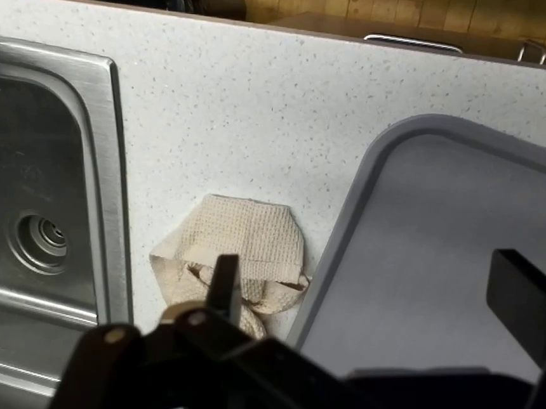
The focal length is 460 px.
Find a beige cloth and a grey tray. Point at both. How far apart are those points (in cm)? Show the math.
Beige cloth: pixel (244, 227), depth ≈ 44.3 cm
Grey tray: pixel (464, 192), depth ≈ 40.2 cm
Offset in the image plane ≈ 19.7 cm
Depth offset = 44.3 − 40.2 = 4.1 cm
Straight-line distance = √(offset in the image plane² + depth offset²) = √(19.7² + 4.1²) = 20.1 cm
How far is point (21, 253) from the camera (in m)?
0.740
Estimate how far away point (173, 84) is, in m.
0.421
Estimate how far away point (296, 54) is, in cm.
38.6
